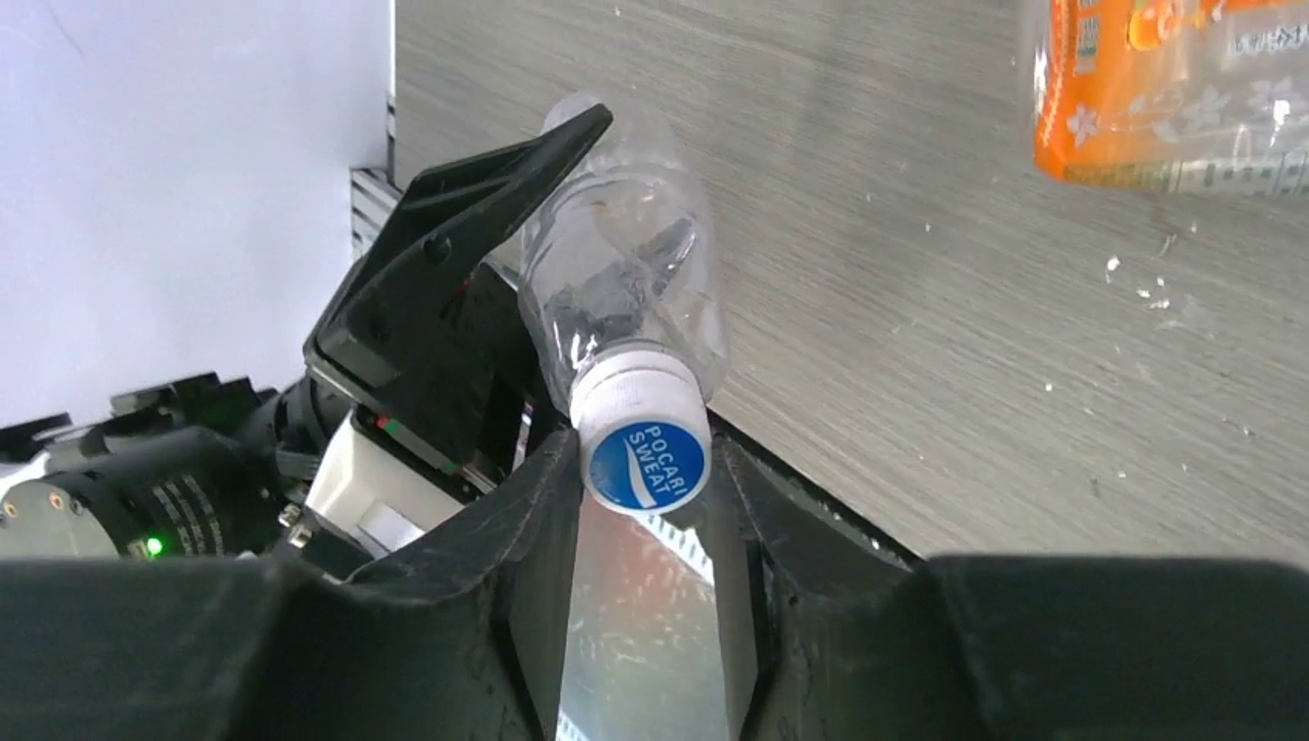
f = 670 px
The photo shows the orange label, relative to the bottle cap @ x=638, y=412, on the right.
Vertical direction in the photo, the orange label to the bottle cap @ x=638, y=412: down.
toward the bottle cap @ x=638, y=412, the camera-relative depth direction for the orange label: closer
